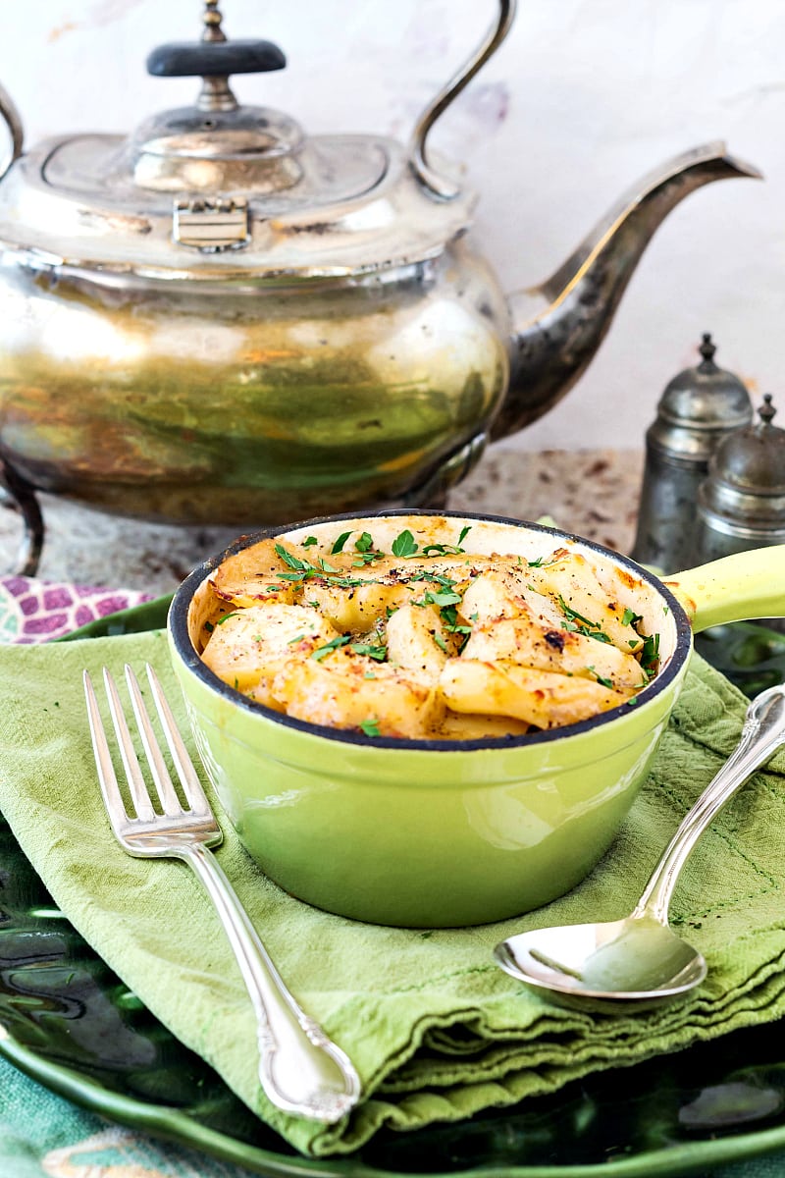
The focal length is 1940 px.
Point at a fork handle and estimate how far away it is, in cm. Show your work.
Location: (278, 1013)
Edge pixels: (193, 843), (332, 1121)
Size in the image = sqrt((332 - 193)^2 + (1121 - 843)^2) = 311 px
Physical size ≈ 6.5 cm
Depth = focal length * physical size / size in the image = 1940 * 6.5 / 311 = 40.5 cm
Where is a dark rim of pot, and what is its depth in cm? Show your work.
Location: (397, 741)
Edge pixels: (169, 624), (688, 649)
Size in the image = sqrt((688 - 169)^2 + (649 - 624)^2) = 520 px
Physical size ≈ 12.2 cm
Depth = focal length * physical size / size in the image = 1940 * 12.2 / 520 = 45.5 cm
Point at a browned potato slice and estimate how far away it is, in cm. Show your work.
Location: (524, 691)
Edge pixels: (439, 682), (623, 701)
Size in the image = sqrt((623 - 439)^2 + (701 - 682)^2) = 185 px
Physical size ≈ 4.1 cm
Depth = focal length * physical size / size in the image = 1940 * 4.1 / 185 = 43.0 cm
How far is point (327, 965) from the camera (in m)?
0.443
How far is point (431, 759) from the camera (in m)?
0.424
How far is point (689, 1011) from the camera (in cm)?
42.4
